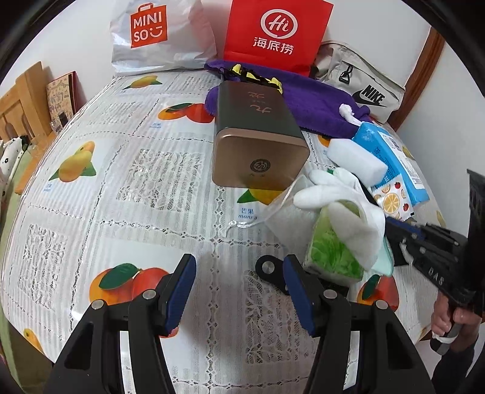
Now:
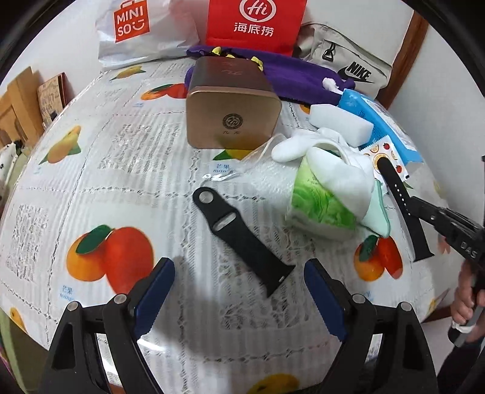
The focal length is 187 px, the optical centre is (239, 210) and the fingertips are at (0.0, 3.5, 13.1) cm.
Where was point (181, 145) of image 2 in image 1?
[204, 181]
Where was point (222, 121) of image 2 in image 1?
[250, 165]
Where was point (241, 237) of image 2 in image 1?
[264, 282]
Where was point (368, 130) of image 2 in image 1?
[382, 172]
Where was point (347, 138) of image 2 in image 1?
[362, 177]
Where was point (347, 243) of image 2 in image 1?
[354, 286]
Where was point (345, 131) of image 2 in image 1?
[360, 170]
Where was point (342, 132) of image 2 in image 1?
[357, 173]
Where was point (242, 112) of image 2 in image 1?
[271, 158]
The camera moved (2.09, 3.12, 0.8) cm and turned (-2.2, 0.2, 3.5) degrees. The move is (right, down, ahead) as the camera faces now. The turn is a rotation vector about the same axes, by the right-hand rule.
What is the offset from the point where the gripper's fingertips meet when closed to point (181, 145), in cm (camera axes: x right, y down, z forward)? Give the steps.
In image 1: (204, 181)
Lens distortion: too large to triangulate
Depth by eye ≈ 16.8 cm
Right of the camera ≈ -5.7 cm
Down from the camera ≈ -6.3 cm
From the fingertips = (right, down, depth) - fingertips = (-5.7, -6.3, 16.8) - (0.0, 3.5, 13.1) = (-5.7, -9.8, 3.7) cm
Between the fingers? no
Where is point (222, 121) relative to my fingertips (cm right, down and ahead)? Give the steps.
In image 1: (250, 165)
Lens distortion: too large to triangulate
Depth by eye ≈ 14.8 cm
Right of the camera ≈ -1.4 cm
Down from the camera ≈ -7.7 cm
From the fingertips = (right, down, depth) - fingertips = (-1.4, -7.7, 14.8) - (0.0, 3.5, 13.1) = (-1.4, -11.2, 1.7) cm
Between the fingers? no
